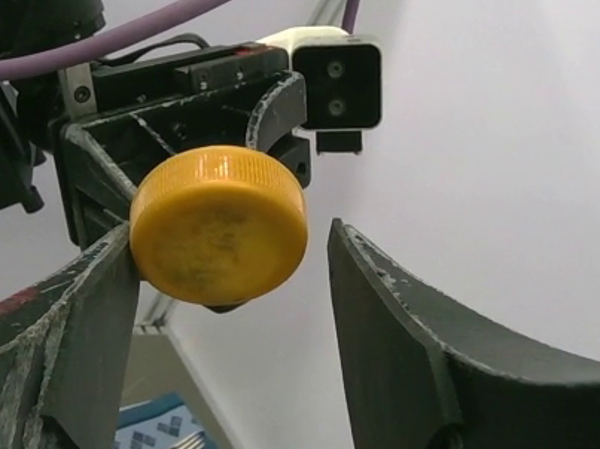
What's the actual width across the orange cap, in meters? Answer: 0.037 m
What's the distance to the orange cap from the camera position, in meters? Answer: 0.120 m
